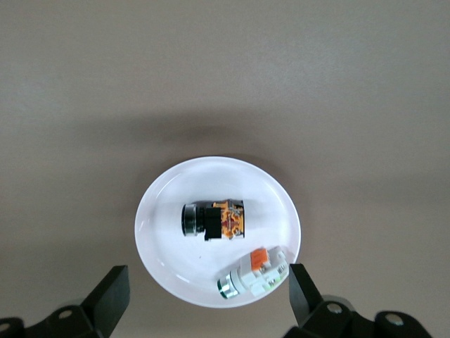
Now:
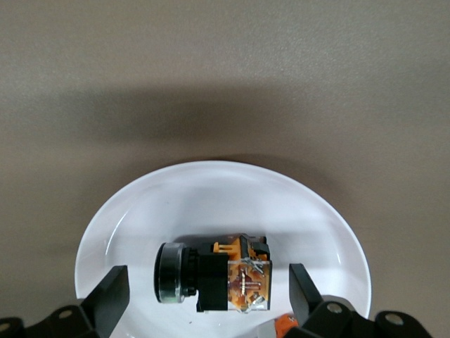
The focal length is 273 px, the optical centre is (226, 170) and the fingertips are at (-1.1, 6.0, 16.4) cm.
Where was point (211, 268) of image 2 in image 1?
[212, 214]
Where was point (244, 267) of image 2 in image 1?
[229, 213]
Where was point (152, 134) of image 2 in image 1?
[177, 142]
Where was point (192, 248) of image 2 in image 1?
[201, 207]
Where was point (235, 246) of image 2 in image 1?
[225, 204]
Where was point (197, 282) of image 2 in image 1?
[204, 222]
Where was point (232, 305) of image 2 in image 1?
[224, 236]
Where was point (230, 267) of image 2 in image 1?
[222, 213]
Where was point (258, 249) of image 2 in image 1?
[237, 204]
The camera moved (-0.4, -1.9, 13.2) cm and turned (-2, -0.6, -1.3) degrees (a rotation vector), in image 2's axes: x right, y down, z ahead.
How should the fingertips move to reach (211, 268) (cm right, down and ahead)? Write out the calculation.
Same point in image 1: (212, 214)
Lens distortion: small
Corrected for the turn = (212, 214) rotated by (2, 0.6, 1.3) degrees = (214, 204)
Parallax in y = 204 - 268 = -64 px
Pixels from centre = 204 - 170 = 34 px
Depth = (focal length * move down - pixels from centre * move ahead) / parallax = (273 * (-1.9) - 34 * 13.2) / (-64) = (-518.7 - 448.8) / (-64) = -967.5 / (-64) = 15.1 cm
Right of the camera = (x - centre x) * depth / focal length = (211 - 226) * 15.1 / 273 = -0.8 cm
Down from the camera = (y - centre y) * depth / focal length = (268 - 170) * 15.1 / 273 = 5.4 cm
From the fingertips = (right, down, depth) - fingertips = (-0.8, 5.4, 15.1) - (-1.1, 6.0, 16.4) = (0.3, -0.6, -1.3) cm
Between the fingers? yes
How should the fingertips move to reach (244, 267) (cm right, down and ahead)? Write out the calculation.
Same point in image 1: (229, 213)
Lens distortion: small
Corrected for the turn = (229, 213) rotated by (2, 0.6, 1.3) degrees = (231, 203)
Parallax in y = 203 - 267 = -64 px
Pixels from centre = 203 - 170 = 33 px
Depth = (focal length * move down - pixels from centre * move ahead) / parallax = (273 * (-1.9) - 33 * 13.2) / (-64) = (-518.7 - 435.6) / (-64) = -954.3 / (-64) = 14.9 cm
Right of the camera = (x - centre x) * depth / focal length = (244 - 226) * 14.9 / 273 = 1.0 cm
Down from the camera = (y - centre y) * depth / focal length = (267 - 170) * 14.9 / 273 = 5.3 cm
From the fingertips = (right, down, depth) - fingertips = (1.0, 5.3, 14.9) - (-1.1, 6.0, 16.4) = (2.1, -0.7, -1.5) cm
Between the fingers? maybe
